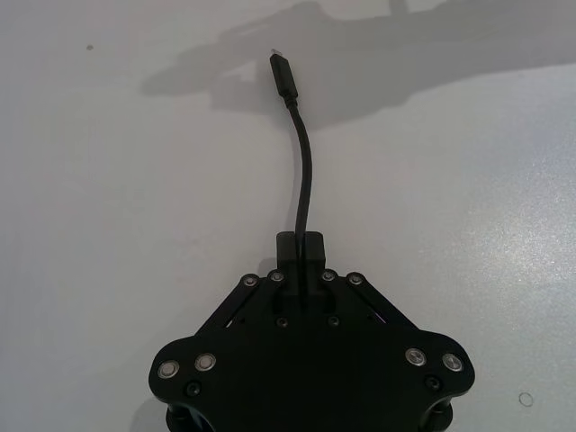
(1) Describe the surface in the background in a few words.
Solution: A plain, pale grey-white surface
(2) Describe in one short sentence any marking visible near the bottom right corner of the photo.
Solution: There is a small, dark circular outline on the pale surface.
(3) How far away from the viewer does the plug at x=281, y=73 sit? (Unit: cm) Just the number.
Solution: 21.5
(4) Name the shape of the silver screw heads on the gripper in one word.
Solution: Round
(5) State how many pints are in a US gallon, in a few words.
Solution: Eight pints
